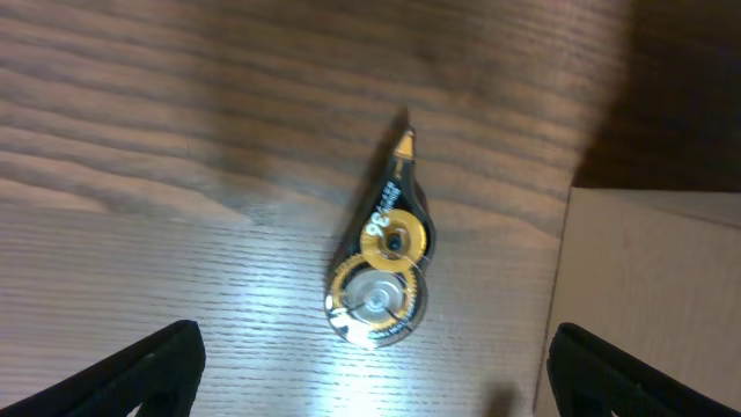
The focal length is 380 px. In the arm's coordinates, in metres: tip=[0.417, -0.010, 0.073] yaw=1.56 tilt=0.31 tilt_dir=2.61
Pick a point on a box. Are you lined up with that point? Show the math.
Box: at (646, 290)
Spot straight below the gripper: (345, 254)
Gap right in the picture ≈ 0.111 m
Gap up in the picture ≈ -0.005 m
Picture right, in the arm's axes = (cos(yaw), sin(yaw)) = (cos(1.56), sin(1.56)) = (0.011, 1.000)
Picture up, in the arm's axes = (-sin(yaw), cos(yaw)) = (-1.000, 0.011)
Move = gap right × picture right + gap up × picture up = 0.111 × (0.011, 1.000) + (-0.005) × (-1.000, 0.011) = (0.006, 0.111) m
Goal = tip + move = (0.417, -0.010) + (0.006, 0.111) = (0.423, 0.101) m
Length of the move = √(0.006² + 0.111²) = 0.111 m
Lined up (within 0.02 m)? 0.111 ≥ 0.02, so no
